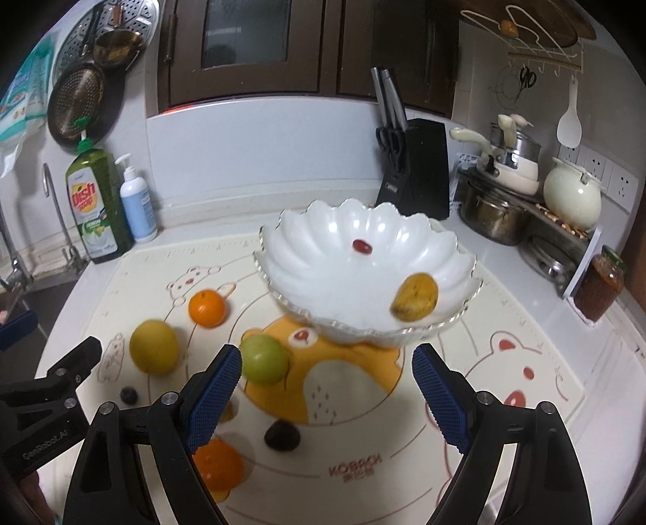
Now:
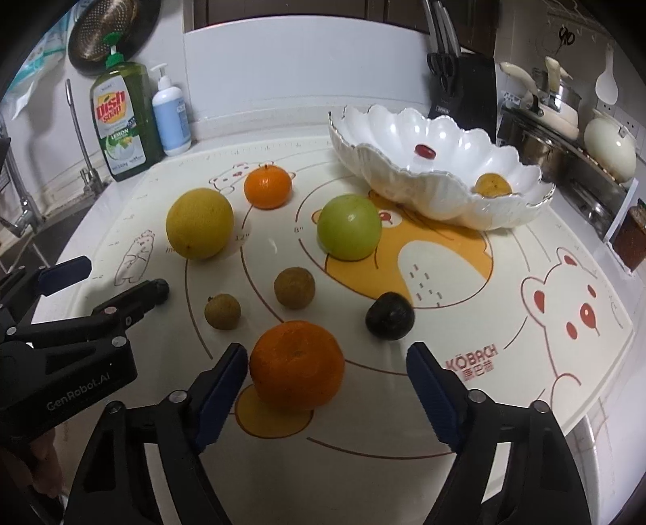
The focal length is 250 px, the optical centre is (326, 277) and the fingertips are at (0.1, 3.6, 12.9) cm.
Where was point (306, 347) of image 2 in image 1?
[213, 458]
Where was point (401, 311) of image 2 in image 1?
[285, 436]
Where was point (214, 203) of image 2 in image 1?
[161, 339]
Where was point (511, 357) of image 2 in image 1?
[397, 463]
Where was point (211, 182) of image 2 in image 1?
[169, 289]
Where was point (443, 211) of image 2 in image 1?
[346, 341]
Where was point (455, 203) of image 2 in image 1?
[353, 337]
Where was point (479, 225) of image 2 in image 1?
[387, 345]
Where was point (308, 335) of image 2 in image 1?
[216, 452]
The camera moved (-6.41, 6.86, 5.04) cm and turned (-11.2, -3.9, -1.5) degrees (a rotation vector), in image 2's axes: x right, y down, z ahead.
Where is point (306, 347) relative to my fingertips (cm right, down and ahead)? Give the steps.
In image 1: (213, 458)
Lens distortion: too large to triangulate
Estimated depth: about 10.6 cm
Right of the camera = (x - centre x) * depth / focal length = (306 - 326) * 10.6 / 250 = -0.8 cm
Down from the camera = (y - centre y) * depth / focal length = (347 - 277) * 10.6 / 250 = 3.0 cm
From the fingertips = (right, down, depth) - fingertips = (-0.8, 3.0, 10.6) - (0.1, 3.6, 12.9) = (-0.9, -0.6, -2.3) cm
If I closed now, would that point be between the fingertips? maybe
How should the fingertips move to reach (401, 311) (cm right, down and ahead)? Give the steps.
In image 1: (285, 436)
Lens distortion: too large to triangulate
Estimated depth: about 13.5 cm
Right of the camera: about 4.2 cm
Down from the camera: about 1.9 cm
From the fingertips = (right, down, depth) - fingertips = (4.2, 1.9, 13.5) - (0.1, 3.6, 12.9) = (4.1, -1.7, 0.6) cm
If I closed now, would that point be between the fingertips? maybe
